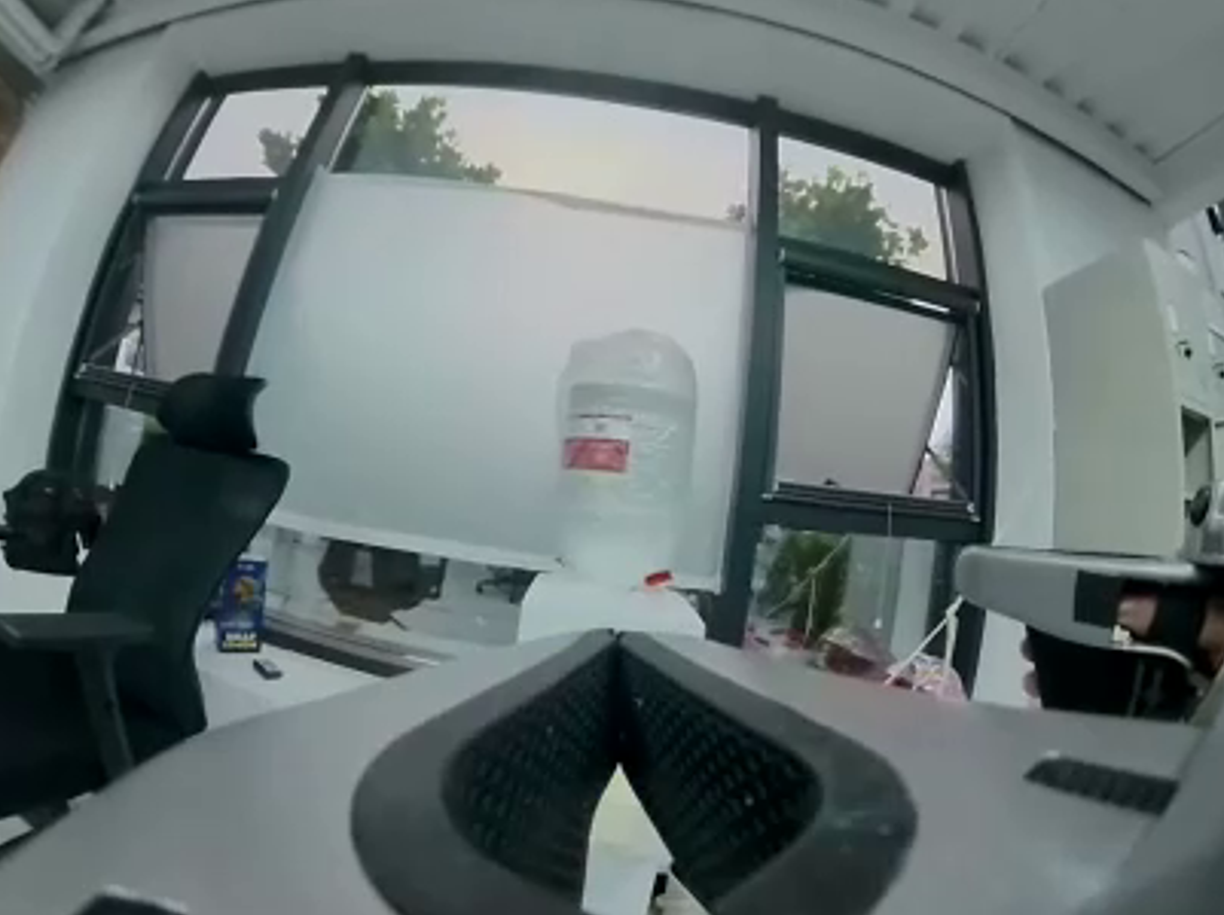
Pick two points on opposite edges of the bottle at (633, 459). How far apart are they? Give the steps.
True size ≈ 23.0 cm
Edges: (563, 459), (691, 459)
Apparent size = 691 − 563 = 128 px
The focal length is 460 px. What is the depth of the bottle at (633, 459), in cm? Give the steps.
Distance from the camera = focal length × true size / apparent size = 460 × 23.0 / 128 = 82.7 cm
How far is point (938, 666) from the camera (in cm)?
107.5
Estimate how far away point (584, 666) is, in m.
0.089
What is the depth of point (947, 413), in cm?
153.7
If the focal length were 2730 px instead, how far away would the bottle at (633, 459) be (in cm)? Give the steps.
Distance from the camera = focal length × true size / apparent size = 2730 × 23.0 / 128 = 490.5 cm
